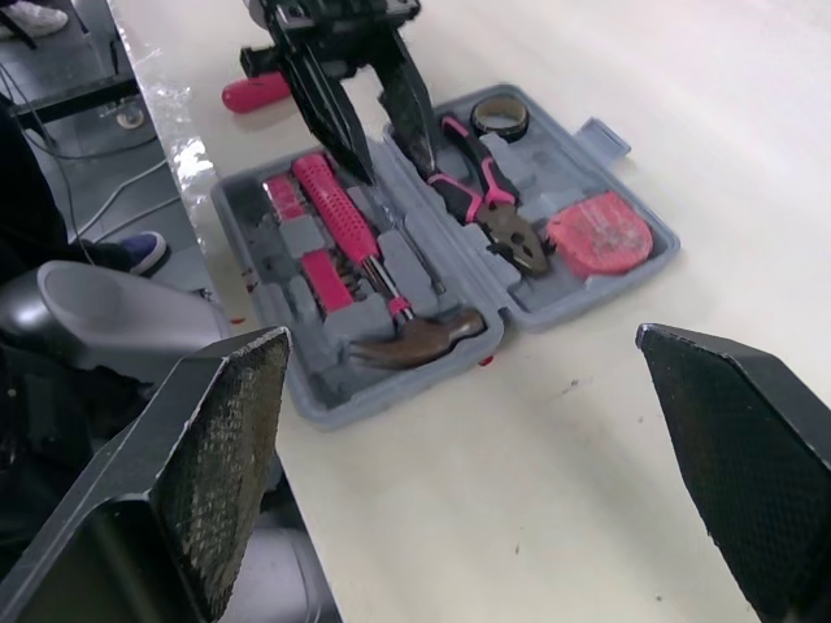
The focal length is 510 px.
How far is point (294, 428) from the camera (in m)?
0.263
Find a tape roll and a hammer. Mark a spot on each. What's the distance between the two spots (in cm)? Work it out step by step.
Tape roll: at (503, 116), depth ≈ 38.3 cm
Hammer: at (422, 340), depth ≈ 27.2 cm
Gap across the image ≈ 17.5 cm
Depth gap = 38.3 - 27.2 = 11.1 cm
Straight-line distance = √(gap across the image² + depth gap²) = √(17.5² + 11.1²) = 20.7 cm
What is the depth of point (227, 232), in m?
0.321
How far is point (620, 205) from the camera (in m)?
0.326
